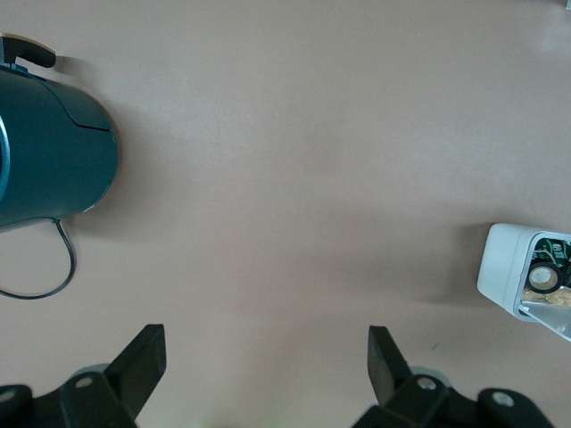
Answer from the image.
distance pixel (164, 400) and pixel (282, 292)
Give it in centimeters. Round it.
33 cm
So how far away from us is pixel (472, 50) in this picture (centimeters)? Round it.
60 cm from the camera.
What's the distance from my viewpoint to pixel (406, 20) (centimeters)? Round it.
It's roughly 59 cm from the lens.
Find out if pixel (298, 344) is farther than 100 cm from the camera
True or false?
false
depth check: pixel (164, 400) vs pixel (556, 238), which is farther
I think pixel (164, 400).
Work out how far pixel (228, 218) is from the camera's viewpoint. Give it in centimeters. Round it.
Around 64 cm.
Estimate the real-world distance between pixel (556, 238) and pixel (298, 344). Give it in centimeters. Round it.
That's roughly 48 cm.
